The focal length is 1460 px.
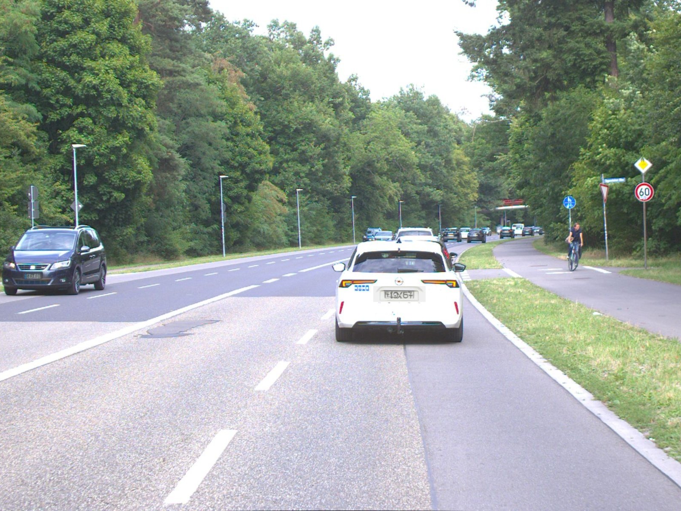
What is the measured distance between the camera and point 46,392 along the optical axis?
13892mm

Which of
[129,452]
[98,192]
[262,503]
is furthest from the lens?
[98,192]

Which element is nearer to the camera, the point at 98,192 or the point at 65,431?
the point at 65,431

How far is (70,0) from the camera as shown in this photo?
67195 mm

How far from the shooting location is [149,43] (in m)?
70.6

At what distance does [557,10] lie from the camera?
7000cm

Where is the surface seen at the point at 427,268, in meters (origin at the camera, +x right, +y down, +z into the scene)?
(1.14, 0.16, 19.24)

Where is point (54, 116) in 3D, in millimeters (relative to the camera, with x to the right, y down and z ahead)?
(-12923, -6227, 65903)

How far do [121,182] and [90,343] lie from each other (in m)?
50.2

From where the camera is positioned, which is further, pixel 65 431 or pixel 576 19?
pixel 576 19

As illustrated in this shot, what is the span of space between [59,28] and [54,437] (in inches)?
2321

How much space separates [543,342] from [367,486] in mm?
11788

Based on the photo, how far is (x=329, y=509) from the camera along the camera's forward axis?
812 cm

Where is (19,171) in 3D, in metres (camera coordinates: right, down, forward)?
(-13.30, -3.44, 60.34)

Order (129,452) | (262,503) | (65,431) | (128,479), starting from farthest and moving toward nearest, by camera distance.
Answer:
1. (65,431)
2. (129,452)
3. (128,479)
4. (262,503)

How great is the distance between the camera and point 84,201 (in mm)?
68735

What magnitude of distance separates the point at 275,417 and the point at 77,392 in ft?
8.90

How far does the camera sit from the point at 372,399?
13406 mm

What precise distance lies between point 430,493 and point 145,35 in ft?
209

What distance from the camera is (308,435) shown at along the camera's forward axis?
11.1m

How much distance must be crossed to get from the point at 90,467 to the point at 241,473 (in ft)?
3.21

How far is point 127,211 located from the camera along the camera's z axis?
235ft

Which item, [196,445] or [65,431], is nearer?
[196,445]
